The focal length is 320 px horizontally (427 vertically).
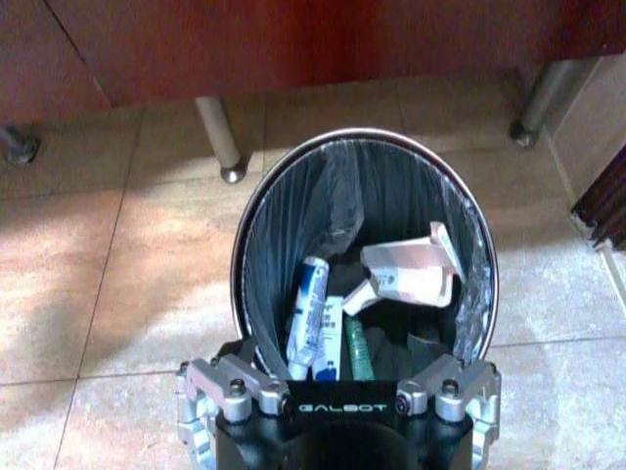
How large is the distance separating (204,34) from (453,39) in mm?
332

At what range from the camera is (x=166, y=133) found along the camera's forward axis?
710 mm

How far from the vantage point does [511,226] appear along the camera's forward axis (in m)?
0.571

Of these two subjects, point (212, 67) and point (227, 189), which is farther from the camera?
point (227, 189)

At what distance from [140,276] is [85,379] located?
0.147 metres

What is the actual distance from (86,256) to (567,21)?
2.726 ft

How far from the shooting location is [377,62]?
44.8 cm

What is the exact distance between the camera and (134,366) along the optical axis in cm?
51.7

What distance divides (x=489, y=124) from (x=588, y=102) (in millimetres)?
162

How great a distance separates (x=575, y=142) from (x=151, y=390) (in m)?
0.794

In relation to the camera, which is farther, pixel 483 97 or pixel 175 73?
pixel 483 97

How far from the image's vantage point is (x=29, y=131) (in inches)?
28.92

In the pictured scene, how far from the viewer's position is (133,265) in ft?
1.940

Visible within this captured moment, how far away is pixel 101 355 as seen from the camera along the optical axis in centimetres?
52.8

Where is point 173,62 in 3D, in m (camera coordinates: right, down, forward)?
(-0.194, -0.184, 0.437)

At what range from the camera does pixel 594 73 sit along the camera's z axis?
0.518m

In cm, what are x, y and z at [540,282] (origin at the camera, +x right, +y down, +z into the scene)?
(37.7, 5.3, 52.7)

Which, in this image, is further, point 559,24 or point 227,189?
point 227,189

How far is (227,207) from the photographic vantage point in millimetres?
628

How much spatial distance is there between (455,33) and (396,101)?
0.282 meters

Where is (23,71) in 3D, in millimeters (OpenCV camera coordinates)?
(-399, -173, 437)
